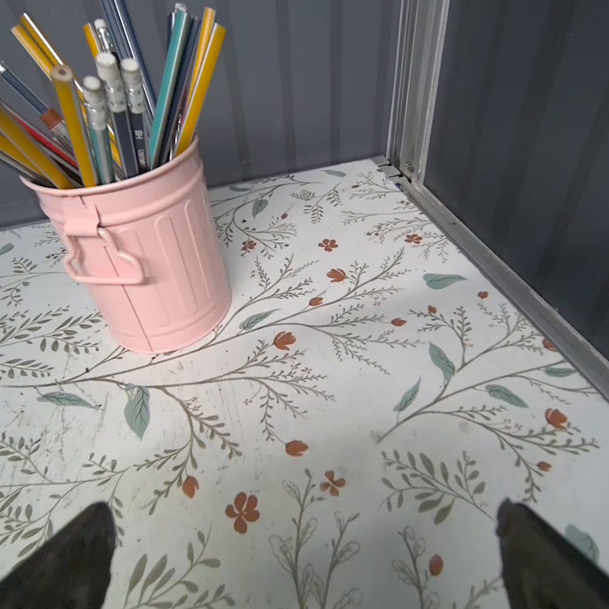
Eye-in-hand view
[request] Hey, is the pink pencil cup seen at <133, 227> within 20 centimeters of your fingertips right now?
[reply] Yes.
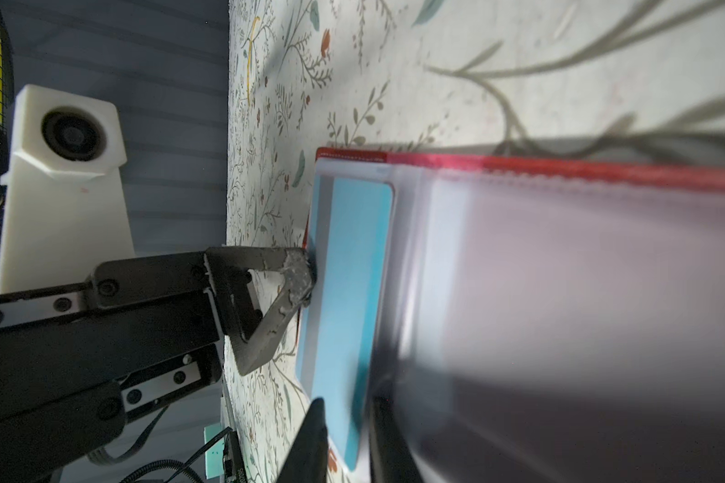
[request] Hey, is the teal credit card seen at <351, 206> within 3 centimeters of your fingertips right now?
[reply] No.
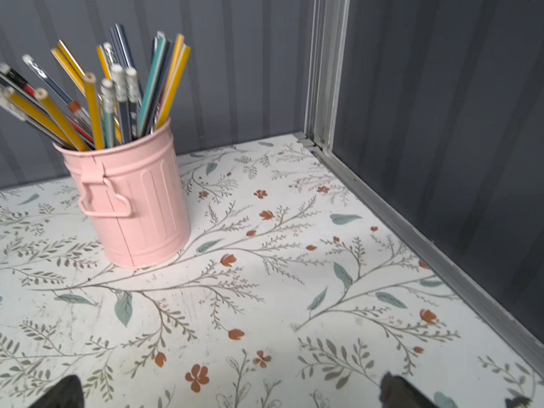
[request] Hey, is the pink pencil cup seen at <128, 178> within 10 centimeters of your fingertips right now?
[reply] No.
